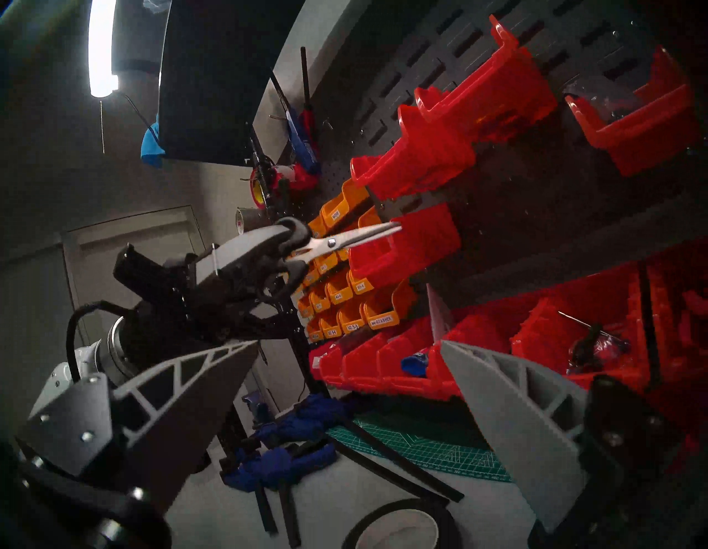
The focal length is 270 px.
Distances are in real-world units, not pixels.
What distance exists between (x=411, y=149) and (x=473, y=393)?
10.13 inches

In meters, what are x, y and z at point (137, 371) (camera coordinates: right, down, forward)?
(-0.172, 0.080, 0.193)

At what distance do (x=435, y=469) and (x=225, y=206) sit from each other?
6.753ft

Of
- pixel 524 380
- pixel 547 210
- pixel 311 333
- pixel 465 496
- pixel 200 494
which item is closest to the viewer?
pixel 524 380

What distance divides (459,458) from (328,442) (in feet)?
0.764

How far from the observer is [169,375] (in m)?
0.075

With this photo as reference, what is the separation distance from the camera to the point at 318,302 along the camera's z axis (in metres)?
0.700

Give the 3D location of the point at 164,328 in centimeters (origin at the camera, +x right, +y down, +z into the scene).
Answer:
(-13.9, 4.2, 18.8)

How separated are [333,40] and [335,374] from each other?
2.746ft

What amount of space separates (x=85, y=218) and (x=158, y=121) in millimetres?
1966

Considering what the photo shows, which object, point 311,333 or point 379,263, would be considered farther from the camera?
point 311,333

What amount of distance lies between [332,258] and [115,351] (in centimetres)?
43.1

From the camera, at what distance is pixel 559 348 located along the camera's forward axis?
0.237m

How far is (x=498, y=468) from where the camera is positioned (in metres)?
0.264

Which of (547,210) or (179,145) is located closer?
(547,210)

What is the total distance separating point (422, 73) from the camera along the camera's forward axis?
39.1cm

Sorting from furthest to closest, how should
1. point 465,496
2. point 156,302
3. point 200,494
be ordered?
point 200,494 > point 465,496 > point 156,302

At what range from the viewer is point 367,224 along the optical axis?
0.511m

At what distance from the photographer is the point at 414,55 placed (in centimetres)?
39.0

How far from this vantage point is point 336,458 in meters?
0.432

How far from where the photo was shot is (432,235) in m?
0.380

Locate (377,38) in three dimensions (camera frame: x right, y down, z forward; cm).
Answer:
(5.0, -42.2, 42.8)
